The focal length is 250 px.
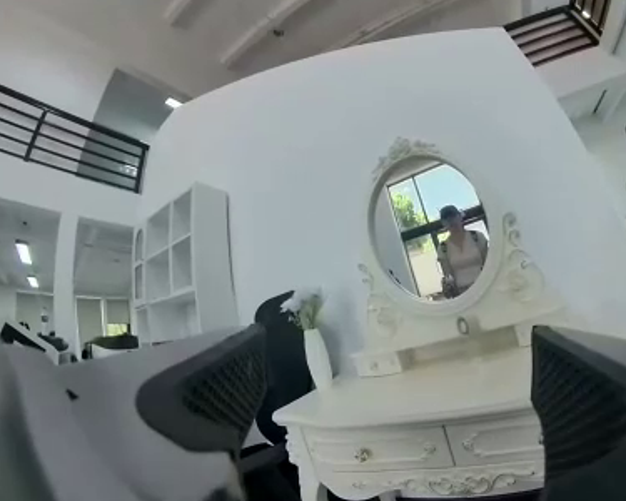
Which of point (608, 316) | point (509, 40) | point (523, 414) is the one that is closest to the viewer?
point (523, 414)

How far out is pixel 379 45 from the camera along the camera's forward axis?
1116 mm

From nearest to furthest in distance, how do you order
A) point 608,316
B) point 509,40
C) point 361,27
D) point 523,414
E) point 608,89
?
point 523,414 < point 608,316 < point 509,40 < point 608,89 < point 361,27

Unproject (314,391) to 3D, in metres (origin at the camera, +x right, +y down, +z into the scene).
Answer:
(-0.014, 0.497, 0.872)

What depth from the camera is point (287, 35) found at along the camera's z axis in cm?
429.3

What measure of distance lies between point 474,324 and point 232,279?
142.0 cm

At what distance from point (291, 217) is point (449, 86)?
1016 mm

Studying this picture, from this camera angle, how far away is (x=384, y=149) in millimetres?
1022

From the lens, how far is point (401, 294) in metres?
0.91

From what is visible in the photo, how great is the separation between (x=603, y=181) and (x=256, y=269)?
1697 millimetres

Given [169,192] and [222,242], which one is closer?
[222,242]

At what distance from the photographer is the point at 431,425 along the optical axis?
44.4 centimetres

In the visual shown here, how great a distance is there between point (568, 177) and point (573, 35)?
127.11 inches

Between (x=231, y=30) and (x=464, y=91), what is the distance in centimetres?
565.5

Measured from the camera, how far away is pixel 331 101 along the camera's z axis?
127.0 cm

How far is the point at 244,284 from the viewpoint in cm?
157.4

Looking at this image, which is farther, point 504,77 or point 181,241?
point 181,241

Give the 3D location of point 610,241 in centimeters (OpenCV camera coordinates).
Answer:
(94.3, 1.2, 45.9)

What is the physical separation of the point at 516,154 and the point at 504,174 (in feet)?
0.31

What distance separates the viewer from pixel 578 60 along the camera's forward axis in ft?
4.16

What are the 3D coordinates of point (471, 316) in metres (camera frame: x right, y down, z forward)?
(0.427, 0.200, 0.608)

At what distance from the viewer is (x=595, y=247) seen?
1.619ft

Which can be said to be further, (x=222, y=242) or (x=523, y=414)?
(x=222, y=242)
